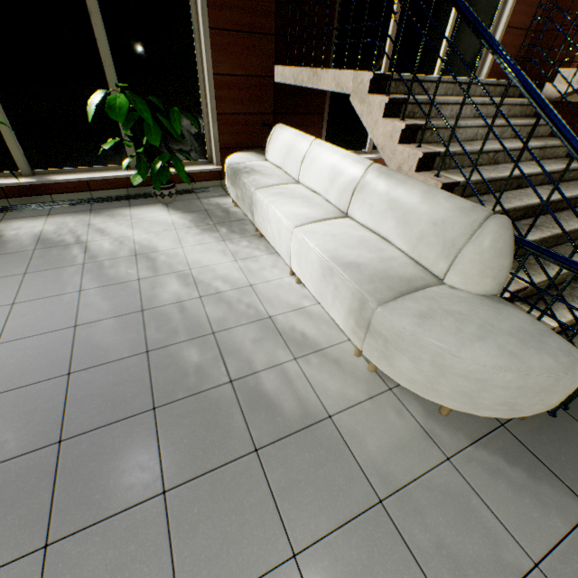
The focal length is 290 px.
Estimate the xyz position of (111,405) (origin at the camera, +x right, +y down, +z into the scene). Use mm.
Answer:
(-1127, 743, 1835)

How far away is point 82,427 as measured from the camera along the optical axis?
1720mm

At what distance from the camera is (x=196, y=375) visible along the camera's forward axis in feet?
6.71

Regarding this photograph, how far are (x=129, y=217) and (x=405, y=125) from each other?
11.7 feet

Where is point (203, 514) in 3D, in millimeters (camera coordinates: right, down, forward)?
(-420, 1108, 1421)

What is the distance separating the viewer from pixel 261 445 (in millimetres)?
1690

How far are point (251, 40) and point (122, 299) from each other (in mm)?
4133

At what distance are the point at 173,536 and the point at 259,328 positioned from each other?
1.40m

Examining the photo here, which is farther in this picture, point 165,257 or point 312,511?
point 165,257

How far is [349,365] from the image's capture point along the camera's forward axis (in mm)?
2184

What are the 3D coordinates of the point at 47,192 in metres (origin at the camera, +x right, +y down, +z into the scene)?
(-3.50, -1.39, 4.18)

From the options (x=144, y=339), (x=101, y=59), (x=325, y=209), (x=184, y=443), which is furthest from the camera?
(x=101, y=59)

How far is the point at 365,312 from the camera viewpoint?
193cm

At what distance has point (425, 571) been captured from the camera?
4.26ft

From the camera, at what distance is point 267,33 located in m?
4.23

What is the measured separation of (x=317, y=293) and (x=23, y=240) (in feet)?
11.5

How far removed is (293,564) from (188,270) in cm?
251

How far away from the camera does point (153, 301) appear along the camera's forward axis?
264 centimetres

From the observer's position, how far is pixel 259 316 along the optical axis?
2.55m

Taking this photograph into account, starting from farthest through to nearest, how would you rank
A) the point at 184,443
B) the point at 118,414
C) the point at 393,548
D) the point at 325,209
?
the point at 325,209 > the point at 118,414 > the point at 184,443 > the point at 393,548

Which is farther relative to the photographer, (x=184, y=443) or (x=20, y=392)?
(x=20, y=392)

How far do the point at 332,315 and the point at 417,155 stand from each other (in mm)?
1615

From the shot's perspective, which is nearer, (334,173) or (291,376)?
(291,376)
